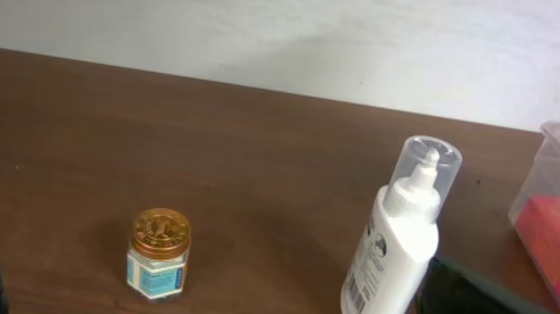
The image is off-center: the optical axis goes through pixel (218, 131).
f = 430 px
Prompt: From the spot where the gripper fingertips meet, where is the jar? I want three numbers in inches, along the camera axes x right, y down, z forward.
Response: (-1.4, 1.6, 6.8)

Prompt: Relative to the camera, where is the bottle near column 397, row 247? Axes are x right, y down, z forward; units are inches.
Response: (3.8, 2.5, 9.1)

